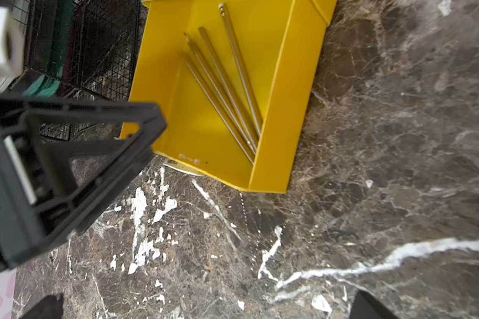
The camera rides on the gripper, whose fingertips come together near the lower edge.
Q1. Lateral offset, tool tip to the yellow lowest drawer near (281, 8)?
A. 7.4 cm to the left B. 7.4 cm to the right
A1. B

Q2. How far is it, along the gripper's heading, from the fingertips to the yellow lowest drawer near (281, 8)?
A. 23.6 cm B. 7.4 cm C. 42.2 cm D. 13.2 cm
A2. A

